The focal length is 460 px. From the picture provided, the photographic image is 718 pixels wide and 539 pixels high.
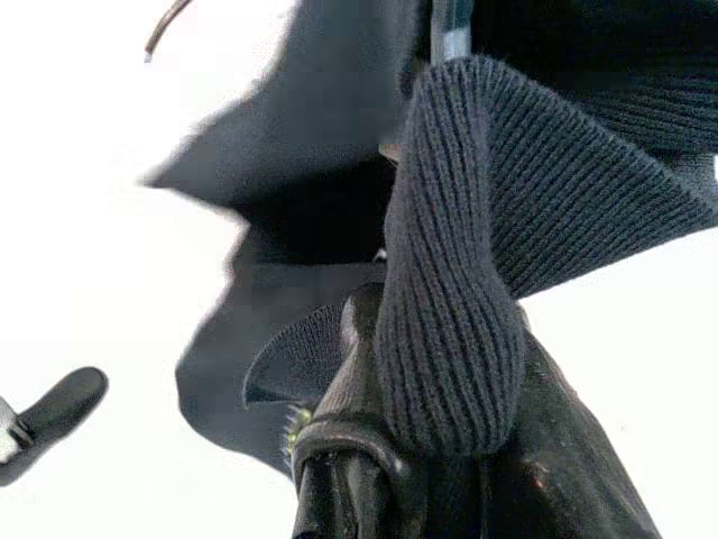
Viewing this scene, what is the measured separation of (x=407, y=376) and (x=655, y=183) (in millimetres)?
46

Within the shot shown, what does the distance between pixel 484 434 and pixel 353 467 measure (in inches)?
0.66

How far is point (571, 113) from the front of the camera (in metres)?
0.06

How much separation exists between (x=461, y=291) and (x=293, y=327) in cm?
8.1

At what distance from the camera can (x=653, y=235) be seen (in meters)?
0.07

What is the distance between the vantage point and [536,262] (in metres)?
0.07

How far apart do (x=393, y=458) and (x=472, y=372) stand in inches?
0.57

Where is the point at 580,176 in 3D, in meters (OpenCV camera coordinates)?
(0.032, -0.013, 0.065)

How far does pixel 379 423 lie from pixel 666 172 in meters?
0.05

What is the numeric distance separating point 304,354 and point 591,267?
8.1cm

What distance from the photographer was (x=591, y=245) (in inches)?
2.72

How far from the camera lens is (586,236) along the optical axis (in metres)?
0.07

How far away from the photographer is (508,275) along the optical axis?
0.238 ft

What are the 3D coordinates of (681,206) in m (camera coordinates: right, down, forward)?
(0.048, -0.008, 0.066)

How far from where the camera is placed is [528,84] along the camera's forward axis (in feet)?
0.20

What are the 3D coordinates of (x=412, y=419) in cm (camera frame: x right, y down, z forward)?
(0.7, 2.0, 5.6)

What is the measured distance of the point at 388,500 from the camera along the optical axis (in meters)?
0.06

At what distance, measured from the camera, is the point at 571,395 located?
0.06 m
